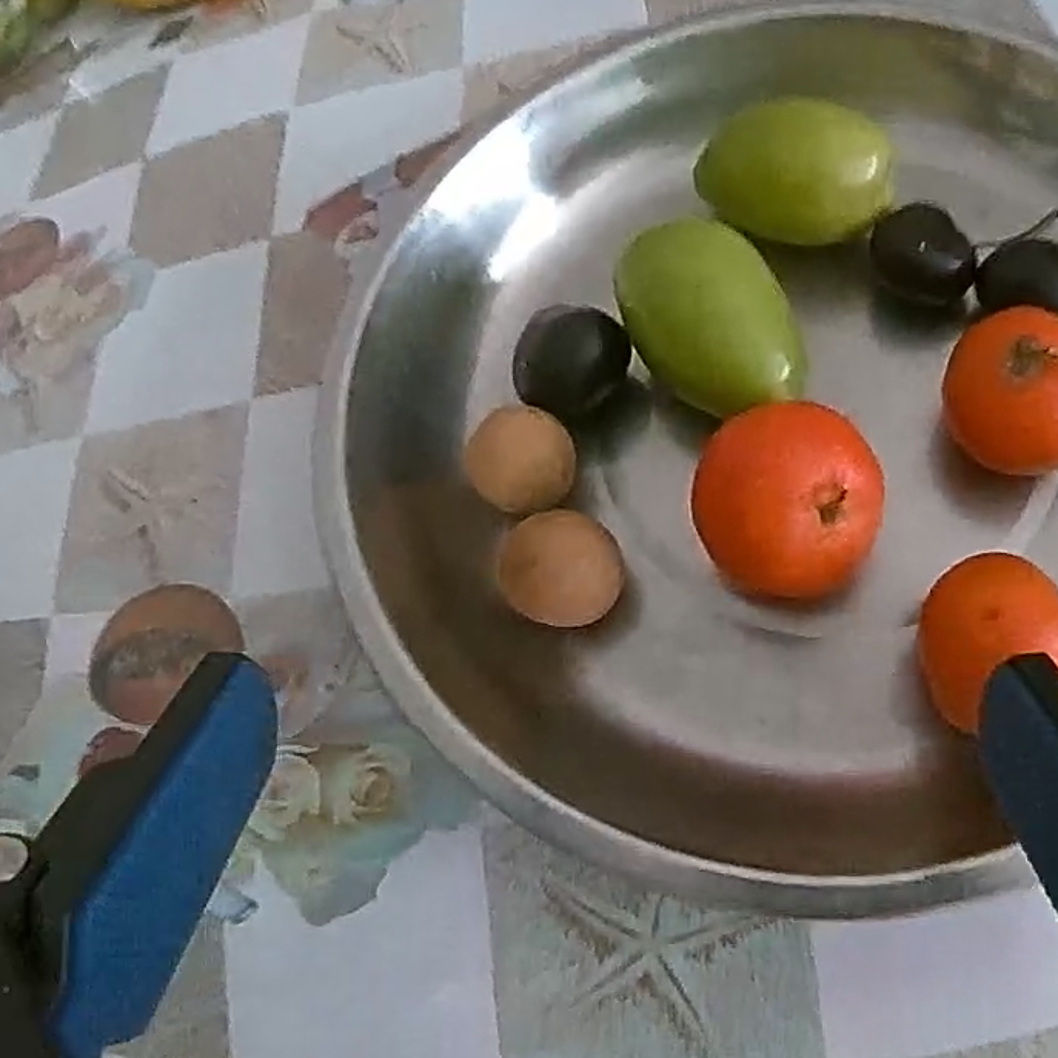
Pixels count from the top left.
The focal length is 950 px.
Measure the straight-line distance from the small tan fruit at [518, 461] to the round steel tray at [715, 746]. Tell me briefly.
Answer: 3.0 inches
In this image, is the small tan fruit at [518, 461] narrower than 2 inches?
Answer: Yes
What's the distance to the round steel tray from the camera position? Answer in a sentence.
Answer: The camera is 7.4 inches from the round steel tray.
